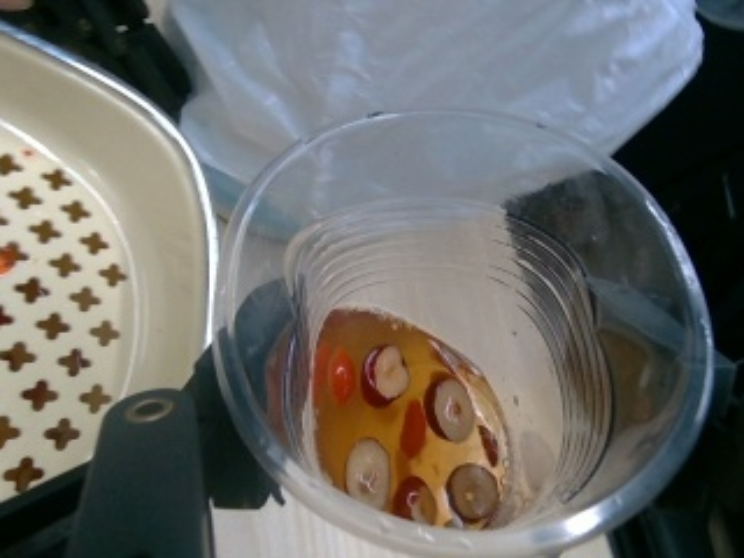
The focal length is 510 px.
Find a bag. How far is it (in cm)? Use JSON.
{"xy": [426, 59], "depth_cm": 19.3}
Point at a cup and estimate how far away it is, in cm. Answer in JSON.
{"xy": [461, 303], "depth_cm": 16.5}
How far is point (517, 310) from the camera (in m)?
0.159
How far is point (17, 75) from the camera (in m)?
0.141
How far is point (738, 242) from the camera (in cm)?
151.1
